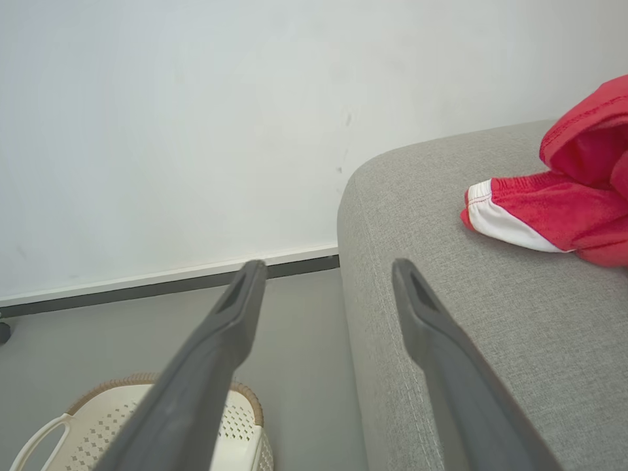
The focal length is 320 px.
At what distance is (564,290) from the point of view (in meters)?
0.19

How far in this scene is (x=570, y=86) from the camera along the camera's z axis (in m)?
0.55

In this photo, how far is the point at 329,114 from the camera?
59.7 cm

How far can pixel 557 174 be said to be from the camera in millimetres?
220

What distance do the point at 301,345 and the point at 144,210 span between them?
44.3 cm

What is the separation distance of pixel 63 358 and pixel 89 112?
55.7cm

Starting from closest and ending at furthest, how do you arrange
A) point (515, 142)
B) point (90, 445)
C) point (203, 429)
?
point (203, 429) → point (515, 142) → point (90, 445)

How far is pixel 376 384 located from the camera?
0.24 meters

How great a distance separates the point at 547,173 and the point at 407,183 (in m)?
0.16

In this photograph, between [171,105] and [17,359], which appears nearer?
[171,105]

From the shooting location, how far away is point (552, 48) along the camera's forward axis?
1.710 feet

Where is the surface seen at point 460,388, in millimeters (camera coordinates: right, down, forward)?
(30, 31, 61)

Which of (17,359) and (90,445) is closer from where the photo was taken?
(90,445)

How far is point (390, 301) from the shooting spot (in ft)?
0.86

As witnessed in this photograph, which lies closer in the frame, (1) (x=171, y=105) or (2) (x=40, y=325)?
(1) (x=171, y=105)

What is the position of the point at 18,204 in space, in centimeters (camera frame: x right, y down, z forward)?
(-64.0, -6.7, 71.4)

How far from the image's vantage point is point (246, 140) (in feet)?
2.06

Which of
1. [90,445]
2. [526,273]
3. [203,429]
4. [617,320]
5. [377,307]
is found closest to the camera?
[203,429]

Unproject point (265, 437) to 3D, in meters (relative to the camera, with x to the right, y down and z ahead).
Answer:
(-0.063, 0.253, 0.384)

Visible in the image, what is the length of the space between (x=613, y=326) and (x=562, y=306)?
28mm

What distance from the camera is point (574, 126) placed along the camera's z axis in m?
0.19

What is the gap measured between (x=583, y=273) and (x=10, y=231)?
1.04 meters

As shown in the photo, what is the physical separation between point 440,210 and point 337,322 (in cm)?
41.9
